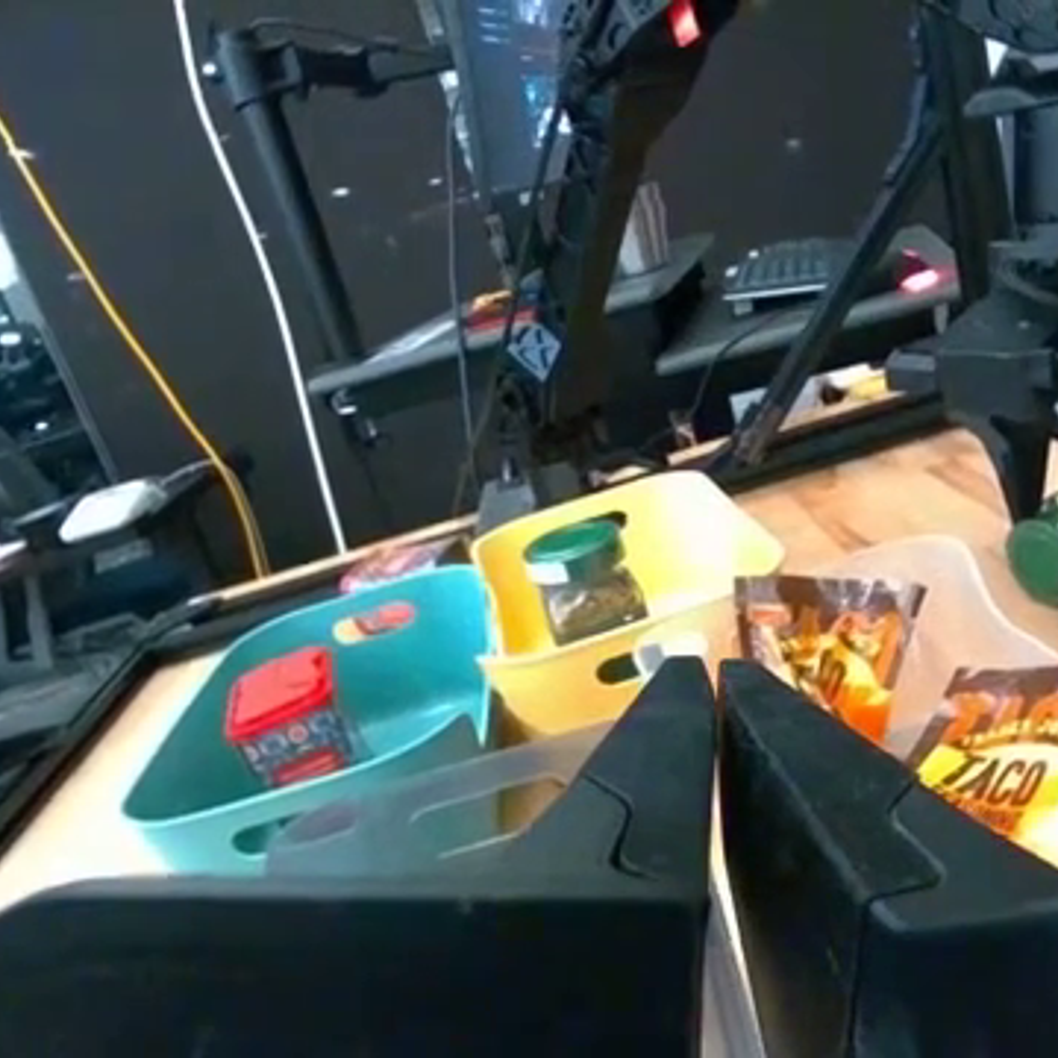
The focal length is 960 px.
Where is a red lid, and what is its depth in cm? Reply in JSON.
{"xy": [280, 692], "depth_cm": 42.1}
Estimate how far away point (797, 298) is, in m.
1.128
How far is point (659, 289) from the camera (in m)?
1.116
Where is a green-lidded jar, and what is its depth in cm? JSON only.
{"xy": [574, 568], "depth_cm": 40.8}
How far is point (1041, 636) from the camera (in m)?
0.452
